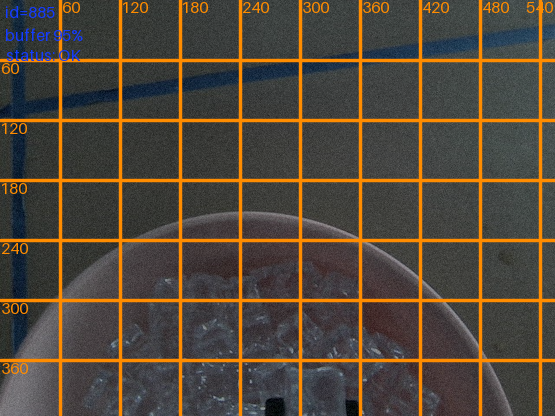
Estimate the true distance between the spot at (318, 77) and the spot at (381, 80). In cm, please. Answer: approximately 4.2 cm
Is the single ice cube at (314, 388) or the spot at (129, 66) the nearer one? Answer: the single ice cube at (314, 388)
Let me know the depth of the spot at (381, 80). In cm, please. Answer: approximately 27.1 cm
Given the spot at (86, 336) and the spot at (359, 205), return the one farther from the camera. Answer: the spot at (359, 205)
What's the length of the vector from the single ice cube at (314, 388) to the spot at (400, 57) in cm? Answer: approximately 22.0 cm
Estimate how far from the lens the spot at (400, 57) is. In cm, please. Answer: approximately 27.2 cm
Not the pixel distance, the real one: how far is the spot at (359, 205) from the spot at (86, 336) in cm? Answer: approximately 17.1 cm
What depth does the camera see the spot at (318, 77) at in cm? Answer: approximately 27.4 cm
